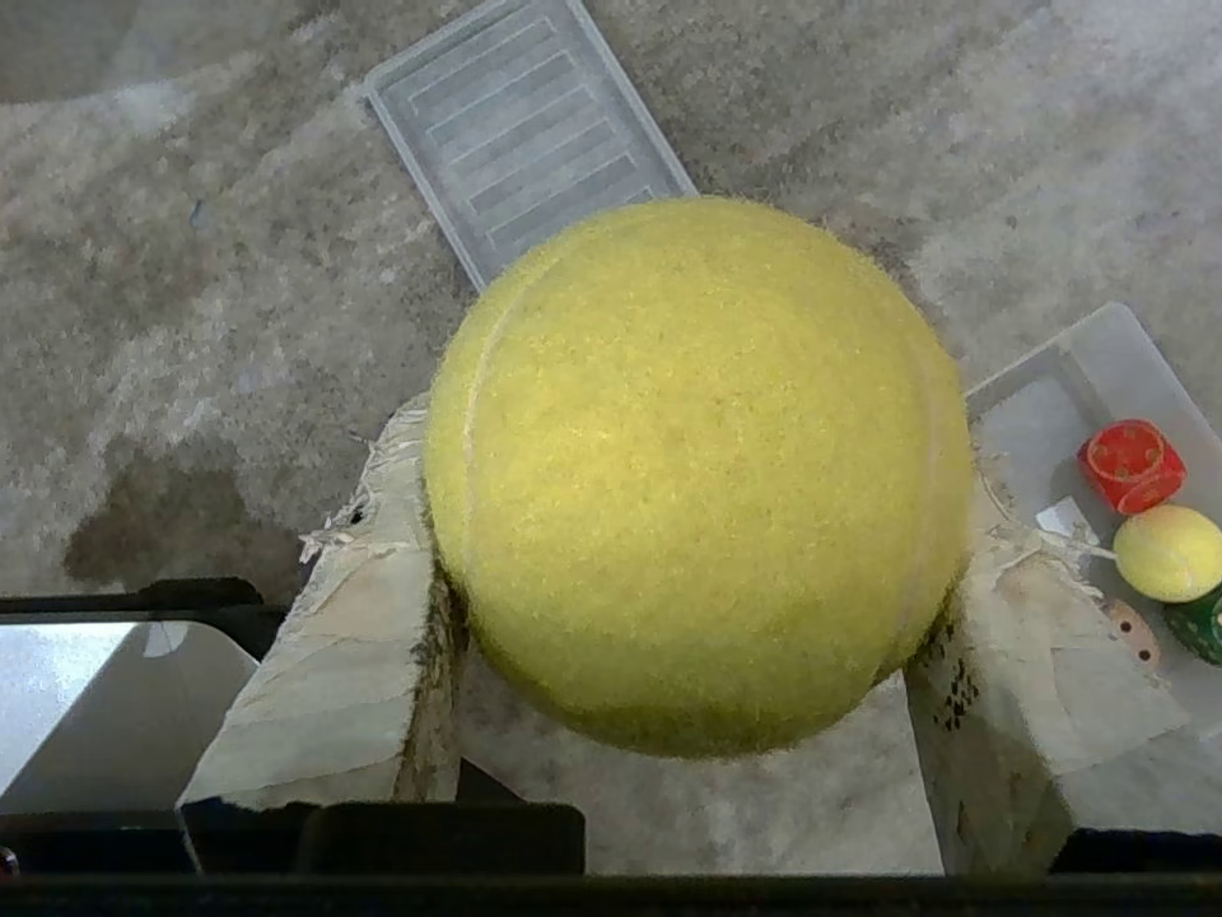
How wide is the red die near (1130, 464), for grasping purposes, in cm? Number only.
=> 5.5
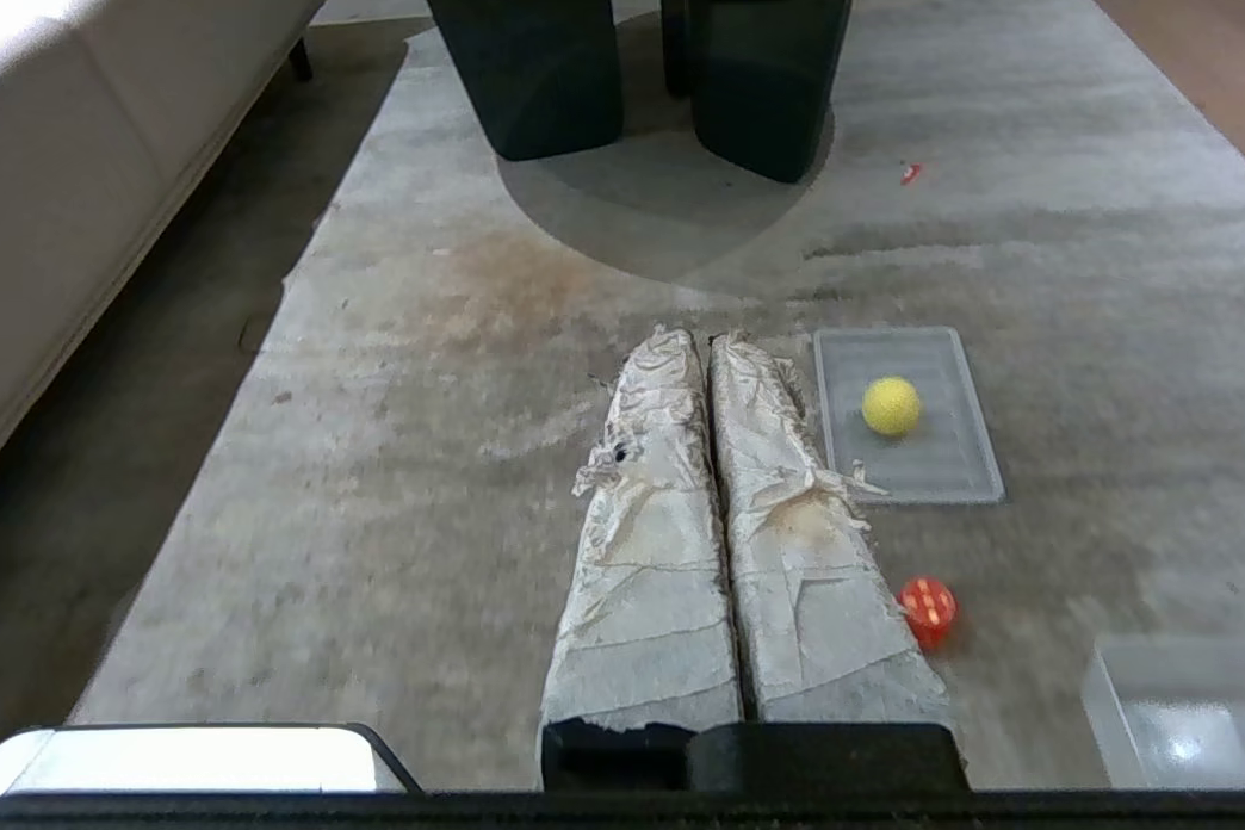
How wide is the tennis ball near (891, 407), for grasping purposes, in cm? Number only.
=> 6.5
